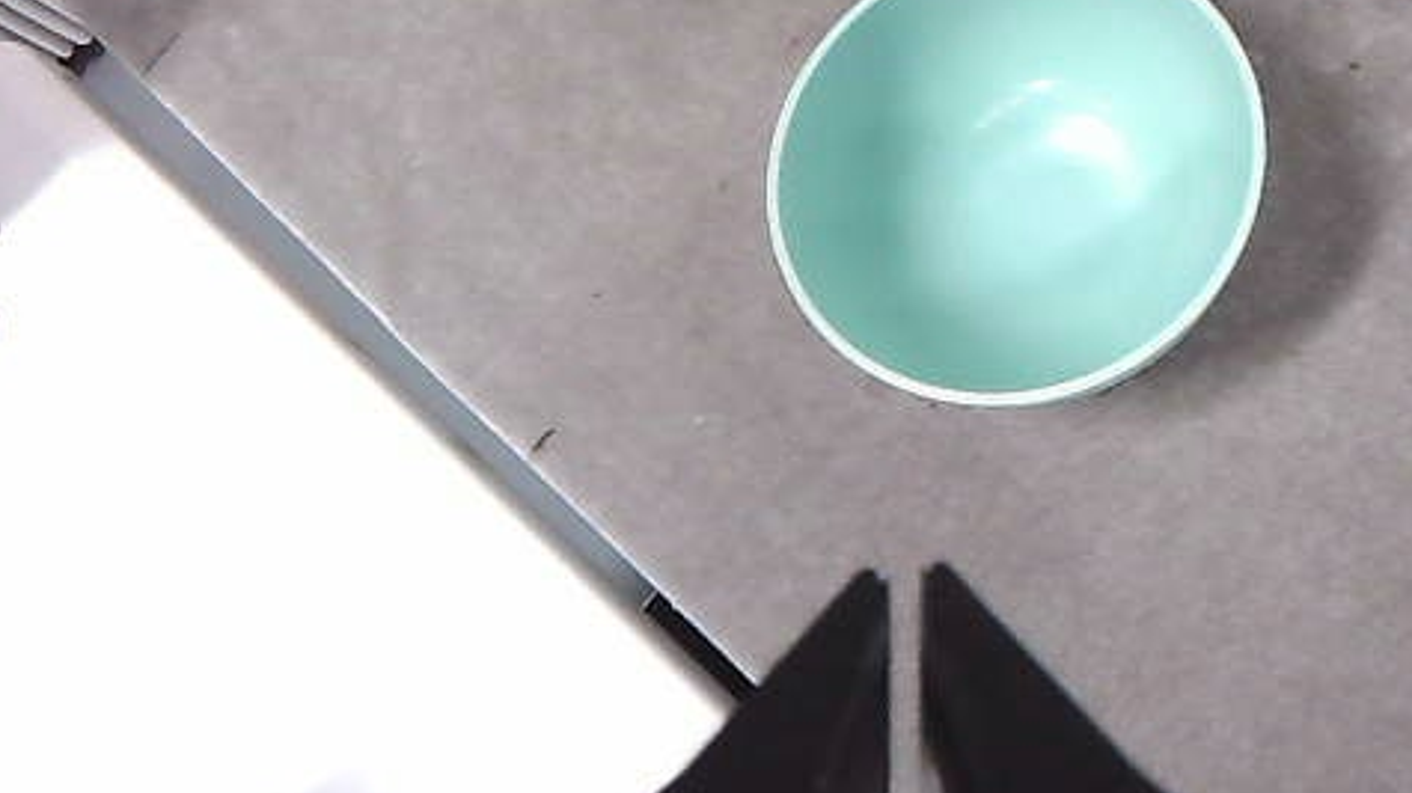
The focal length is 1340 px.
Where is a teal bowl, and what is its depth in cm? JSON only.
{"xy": [1015, 158], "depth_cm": 37.0}
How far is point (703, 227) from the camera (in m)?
0.400
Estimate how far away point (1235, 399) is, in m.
0.340
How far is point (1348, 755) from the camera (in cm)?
30.9
